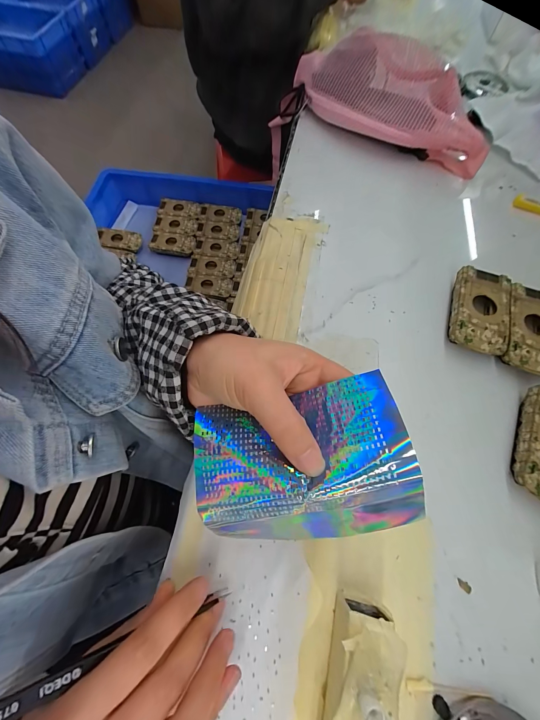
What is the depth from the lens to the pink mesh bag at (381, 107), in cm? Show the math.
Edge pixels: (298, 65), (488, 144)
Real span across the line of sight ≈ 29.6 cm
Span in the image = √((488 - 298)² + (144 - 65)²) = 206 px
Focal length ≈ 280 px
Depth = focal length × real span / span in the image = 280 × 29.6 / 206 = 40.2 cm
